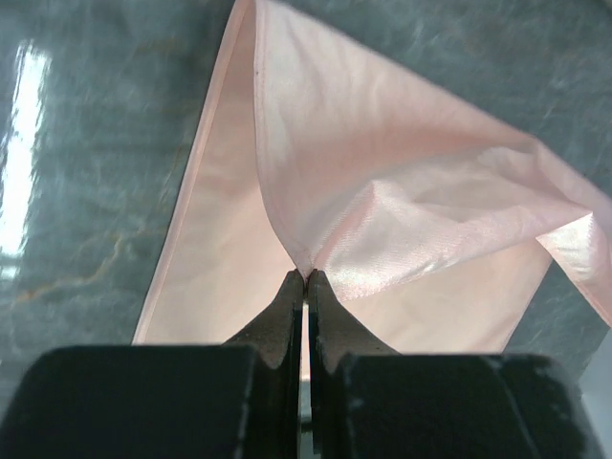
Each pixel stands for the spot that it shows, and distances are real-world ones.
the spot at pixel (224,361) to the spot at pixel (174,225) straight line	24 cm
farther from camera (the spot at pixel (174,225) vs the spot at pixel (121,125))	The spot at pixel (174,225)
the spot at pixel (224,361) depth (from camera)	3 cm
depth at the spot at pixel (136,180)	23 cm
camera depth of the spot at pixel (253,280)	30 cm
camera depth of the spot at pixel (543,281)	51 cm
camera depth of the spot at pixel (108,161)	22 cm
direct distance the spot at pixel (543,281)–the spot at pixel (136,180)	52 cm
